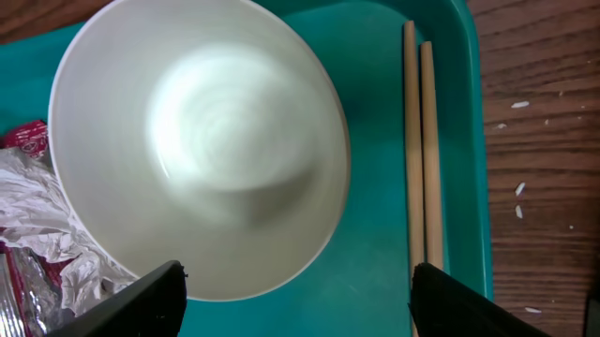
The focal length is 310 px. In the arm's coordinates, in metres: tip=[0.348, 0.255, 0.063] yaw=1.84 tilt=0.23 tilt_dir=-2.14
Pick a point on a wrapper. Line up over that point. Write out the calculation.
Wrapper: at (33, 215)
Spot straight below the gripper: (306, 244)
Error right in the picture ≈ -0.118 m
Error up in the picture ≈ 0.004 m
Picture right, in the arm's axes = (cos(yaw), sin(yaw)) = (cos(1.84), sin(1.84)) = (-0.266, 0.964)
Picture up, in the arm's axes = (-sin(yaw), cos(yaw)) = (-0.964, -0.266)
Move = error right × picture right + error up × picture up = -0.118 × (-0.266, 0.964) + 0.004 × (-0.964, -0.266) = (0.028, -0.115) m
New position = tip + move = (0.348, 0.255) + (0.028, -0.115) = (0.376, 0.140) m
Length of the move = √(0.028² + (-0.115)²) = 0.118 m
Lined up before the move (within 0.02 m)? 0.118 ≥ 0.02, so no
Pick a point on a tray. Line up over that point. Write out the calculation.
Tray: at (375, 215)
Spot straight below the gripper: (306, 244)
Error right in the picture ≈ 0.030 m
Error up in the picture ≈ -0.005 m (as if seen from straight overhead; perspective puts the point's pixel above the landing spot)
Picture right, in the arm's axes = (cos(yaw), sin(yaw)) = (cos(1.84), sin(1.84)) = (-0.266, 0.964)
Picture up, in the arm's axes = (-sin(yaw), cos(yaw)) = (-0.964, -0.266)
Move = error right × picture right + error up × picture up = 0.030 × (-0.266, 0.964) + (-0.005) × (-0.964, -0.266) = (-0.003, 0.030) m
New position = tip + move = (0.348, 0.255) + (-0.003, 0.030) = (0.345, 0.285) m
Length of the move = √((-0.003)² + 0.030²) = 0.030 m
Lined up before the move (within 0.02 m)? 0.030 ≥ 0.02, so no
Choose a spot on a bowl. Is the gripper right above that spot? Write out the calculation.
Bowl: at (202, 140)
Spot straight below the gripper: (306, 244)
Error right in the picture ≈ -0.058 m
Error up in the picture ≈ 0.031 m
Picture right, in the arm's axes = (cos(yaw), sin(yaw)) = (cos(1.84), sin(1.84)) = (-0.266, 0.964)
Picture up, in the arm's axes = (-sin(yaw), cos(yaw)) = (-0.964, -0.266)
Move = error right × picture right + error up × picture up = -0.058 × (-0.266, 0.964) + 0.031 × (-0.964, -0.266) = (-0.014, -0.064) m
New position = tip + move = (0.348, 0.255) + (-0.014, -0.064) = (0.334, 0.191) m
Length of the move = √((-0.014)² + (-0.064)²) = 0.066 m
Lined up (within 0.02 m)? 0.066 ≥ 0.02, so no
